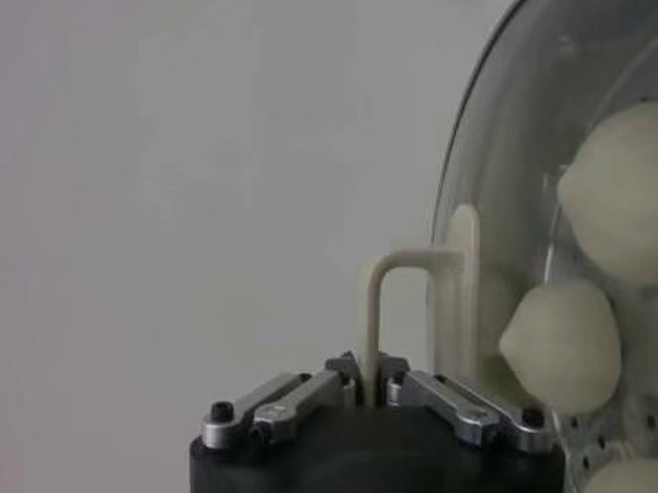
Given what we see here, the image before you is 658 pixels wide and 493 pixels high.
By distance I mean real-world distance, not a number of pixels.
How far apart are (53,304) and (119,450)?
0.174 m

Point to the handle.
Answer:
[409, 255]

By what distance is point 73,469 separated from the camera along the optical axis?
1.690ft

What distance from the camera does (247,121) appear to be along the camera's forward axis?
538 mm

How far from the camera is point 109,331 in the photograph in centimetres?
52.3

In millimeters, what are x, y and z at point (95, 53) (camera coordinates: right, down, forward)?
(-262, -216, 534)

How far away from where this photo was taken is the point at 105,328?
20.60 inches

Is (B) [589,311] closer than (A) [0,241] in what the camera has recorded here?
Yes

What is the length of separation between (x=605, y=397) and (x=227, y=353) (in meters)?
0.381

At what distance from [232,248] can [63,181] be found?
20.0cm

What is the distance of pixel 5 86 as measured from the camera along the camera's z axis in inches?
20.85

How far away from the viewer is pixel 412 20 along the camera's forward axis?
1.797ft

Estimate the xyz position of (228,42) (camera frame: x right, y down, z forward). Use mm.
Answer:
(-114, -233, 541)

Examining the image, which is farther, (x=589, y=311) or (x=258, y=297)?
(x=258, y=297)

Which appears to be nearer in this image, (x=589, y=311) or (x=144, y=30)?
(x=589, y=311)

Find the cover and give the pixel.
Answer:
(462, 152)

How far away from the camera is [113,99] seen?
0.533 m

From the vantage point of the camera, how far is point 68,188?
527 millimetres

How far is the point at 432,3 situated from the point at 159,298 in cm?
46.2
